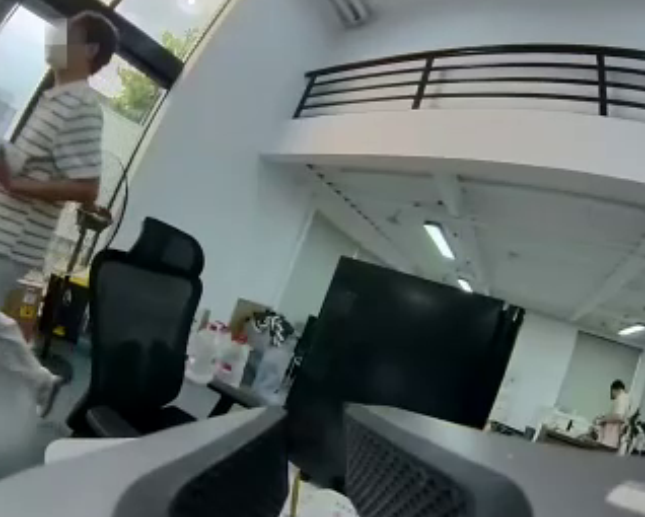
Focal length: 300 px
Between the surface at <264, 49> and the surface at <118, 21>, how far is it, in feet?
Roughly 5.1 feet.
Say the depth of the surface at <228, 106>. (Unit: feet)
Roughly 9.4 feet.
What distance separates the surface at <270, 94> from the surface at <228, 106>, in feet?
Roughly 1.9 feet.
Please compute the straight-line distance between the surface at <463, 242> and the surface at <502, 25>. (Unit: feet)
Roughly 8.7 feet.
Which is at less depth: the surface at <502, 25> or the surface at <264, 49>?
The surface at <502, 25>.
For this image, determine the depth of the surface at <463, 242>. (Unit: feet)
Roughly 13.2 feet.
